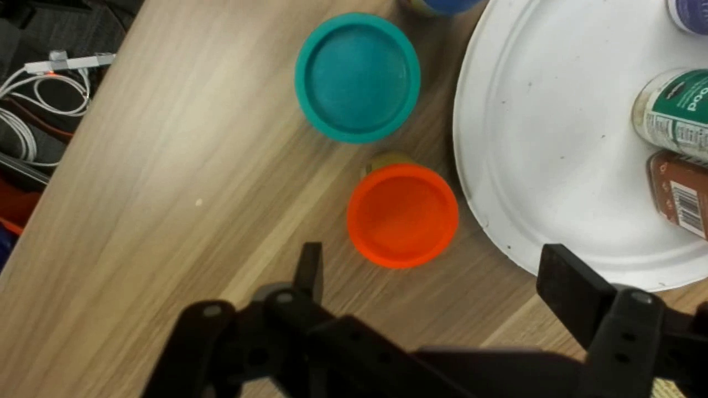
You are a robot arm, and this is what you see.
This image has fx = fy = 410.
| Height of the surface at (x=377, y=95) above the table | 2.0 inches |
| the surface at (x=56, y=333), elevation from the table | 0.0 inches |
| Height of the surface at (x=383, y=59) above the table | 2.0 inches |
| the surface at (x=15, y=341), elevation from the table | 0.0 inches |
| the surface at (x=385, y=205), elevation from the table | 2.0 inches |
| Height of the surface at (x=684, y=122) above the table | 1.5 inches |
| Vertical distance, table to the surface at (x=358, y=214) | 2.1 inches |
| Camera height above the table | 8.8 inches |
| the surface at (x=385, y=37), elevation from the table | 2.1 inches |
